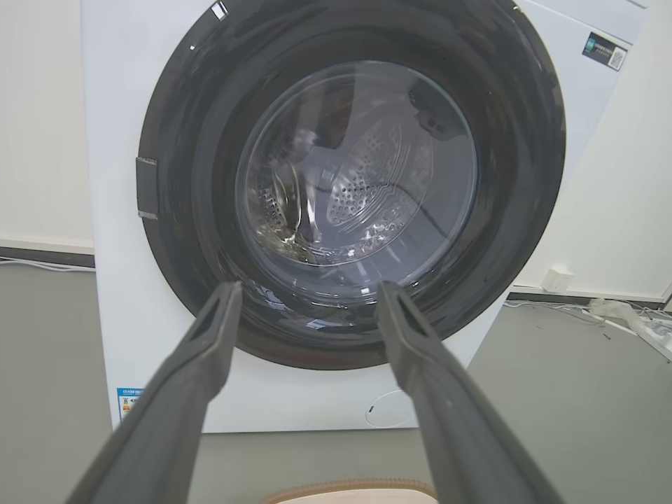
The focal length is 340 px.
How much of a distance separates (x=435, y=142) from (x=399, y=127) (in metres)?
0.051

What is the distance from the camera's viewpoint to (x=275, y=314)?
43.3 centimetres

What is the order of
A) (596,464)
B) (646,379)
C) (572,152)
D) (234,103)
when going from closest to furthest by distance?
(234,103) < (572,152) < (596,464) < (646,379)

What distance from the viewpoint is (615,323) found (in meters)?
1.176

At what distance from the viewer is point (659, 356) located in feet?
3.451

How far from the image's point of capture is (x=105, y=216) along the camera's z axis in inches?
13.65

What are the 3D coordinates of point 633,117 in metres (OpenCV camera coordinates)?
(0.781, -0.355, 0.907)

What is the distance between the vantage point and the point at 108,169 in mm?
327

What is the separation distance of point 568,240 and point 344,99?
1.004 m

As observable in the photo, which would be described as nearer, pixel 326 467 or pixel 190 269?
pixel 190 269

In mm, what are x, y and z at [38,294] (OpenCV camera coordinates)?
(-724, 104, 767)

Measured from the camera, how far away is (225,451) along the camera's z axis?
53.2 centimetres

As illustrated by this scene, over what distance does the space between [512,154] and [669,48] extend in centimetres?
84.1

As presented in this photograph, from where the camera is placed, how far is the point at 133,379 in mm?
456

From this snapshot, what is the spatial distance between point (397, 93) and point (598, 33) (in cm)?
24.2

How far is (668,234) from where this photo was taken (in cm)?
116.2

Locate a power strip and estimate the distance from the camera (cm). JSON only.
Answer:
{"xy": [656, 339], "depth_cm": 109.2}

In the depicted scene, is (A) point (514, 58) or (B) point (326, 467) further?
(B) point (326, 467)
